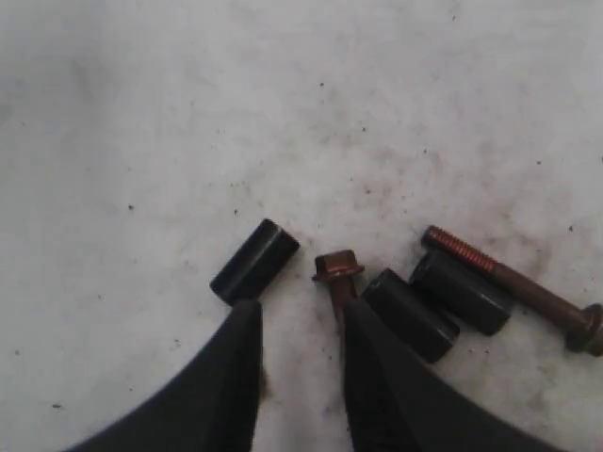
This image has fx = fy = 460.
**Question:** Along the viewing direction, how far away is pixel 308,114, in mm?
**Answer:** It's roughly 196 mm from the lens.

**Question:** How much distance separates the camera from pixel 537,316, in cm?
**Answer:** Approximately 18.1 cm.

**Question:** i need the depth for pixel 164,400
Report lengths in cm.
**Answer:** Approximately 7.3 cm.

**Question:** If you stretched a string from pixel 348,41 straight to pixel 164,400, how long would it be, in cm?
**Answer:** About 17.0 cm.

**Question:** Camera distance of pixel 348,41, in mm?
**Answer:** About 203 mm from the camera.

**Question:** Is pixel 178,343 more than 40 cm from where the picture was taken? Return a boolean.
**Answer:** false

